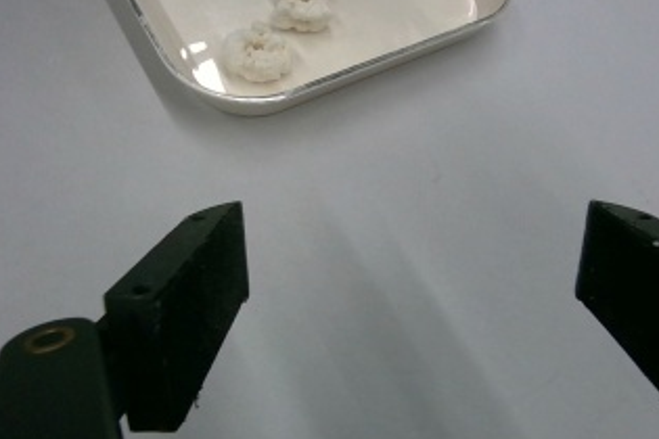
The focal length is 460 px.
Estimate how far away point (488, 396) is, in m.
0.139
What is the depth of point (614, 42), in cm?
22.4
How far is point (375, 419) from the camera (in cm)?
12.9
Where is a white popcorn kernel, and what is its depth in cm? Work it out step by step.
Pixel: (256, 55)
Edge pixels: (224, 53), (289, 53)
Apparent size = 289 - 224 = 65 px
Physical size: about 2.3 cm
Distance = focal length * physical size / apparent size = 460 * 2.3 / 65 = 16.3 cm
